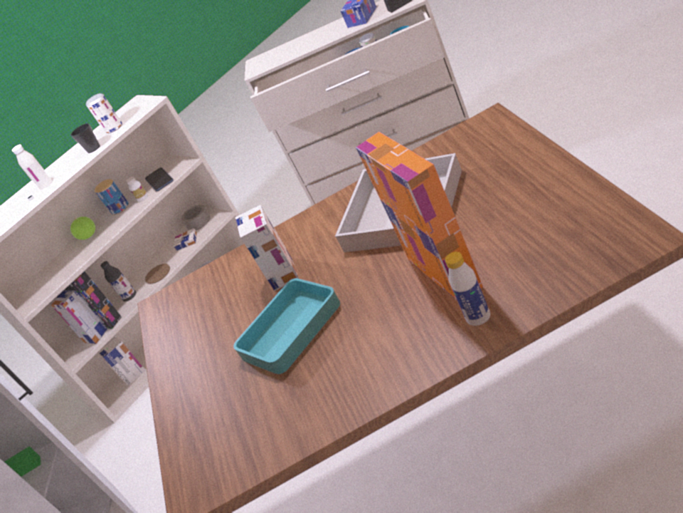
The distance between the lens and the bottle near (x=467, y=290) is 1.34 meters.
The distance between the lens and the box near (x=266, y=247) is 1.66 meters.
The distance between the lens and the spot at pixel (x=12, y=238) is 2.54 meters.
